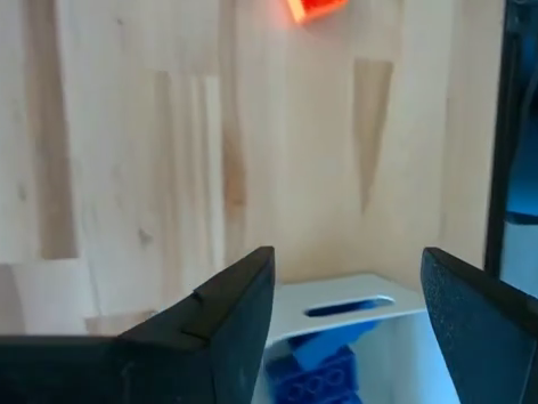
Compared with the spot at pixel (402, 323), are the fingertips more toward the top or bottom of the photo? Top.
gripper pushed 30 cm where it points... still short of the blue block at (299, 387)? No.
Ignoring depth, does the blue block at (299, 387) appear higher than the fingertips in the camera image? No.
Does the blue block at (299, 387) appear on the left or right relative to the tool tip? left
